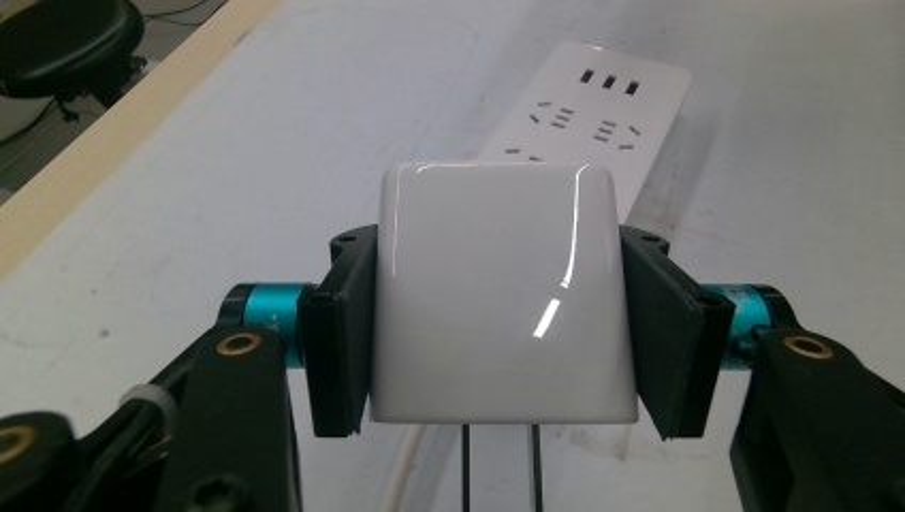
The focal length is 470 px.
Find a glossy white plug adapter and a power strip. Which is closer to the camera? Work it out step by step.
Glossy white plug adapter: pixel (496, 293), depth: about 9.0 cm
Power strip: pixel (598, 118), depth: about 26.3 cm
Compare the depths: 9.0 < 26.3
Closer: glossy white plug adapter
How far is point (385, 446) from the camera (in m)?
0.207
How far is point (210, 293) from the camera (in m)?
0.260
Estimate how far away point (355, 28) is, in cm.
38.8
